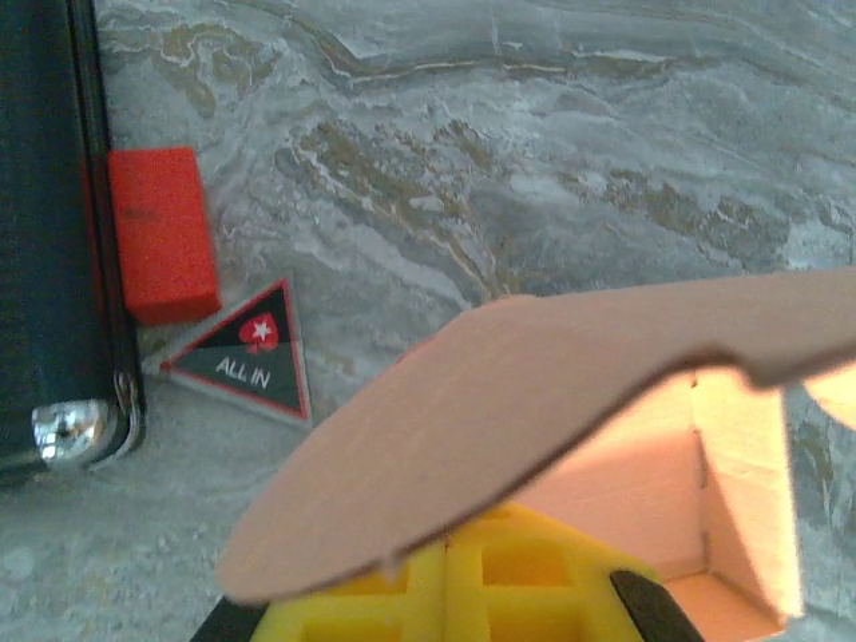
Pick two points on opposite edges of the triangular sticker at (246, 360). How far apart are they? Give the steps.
Actual size ~ 5.3 cm
Edge pixels: (159, 374), (302, 352)
Size in pixels = sqrt((302 - 159)**2 + (374 - 352)**2) = 145 px
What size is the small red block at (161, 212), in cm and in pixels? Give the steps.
Actual size ~ 6.4 cm
Edge pixels: (153, 150), (176, 322)
Size in pixels = sqrt((176 - 153)**2 + (322 - 150)**2) = 174 px
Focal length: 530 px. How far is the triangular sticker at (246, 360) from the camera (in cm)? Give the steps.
Depth = focal length * actual size / size in pixels = 530 * 5.3 / 145 = 19.4 cm
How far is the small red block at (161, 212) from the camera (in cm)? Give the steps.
Depth = focal length * actual size / size in pixels = 530 * 6.4 / 174 = 19.5 cm
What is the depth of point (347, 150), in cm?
24.7
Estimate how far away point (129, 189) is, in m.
0.19
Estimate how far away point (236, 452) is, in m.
0.20
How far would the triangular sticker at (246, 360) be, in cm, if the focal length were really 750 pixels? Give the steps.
Depth = focal length * actual size / size in pixels = 750 * 5.3 / 145 = 27.4 cm
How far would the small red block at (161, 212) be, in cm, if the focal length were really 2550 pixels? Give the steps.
Depth = focal length * actual size / size in pixels = 2550 * 6.4 / 174 = 93.8 cm
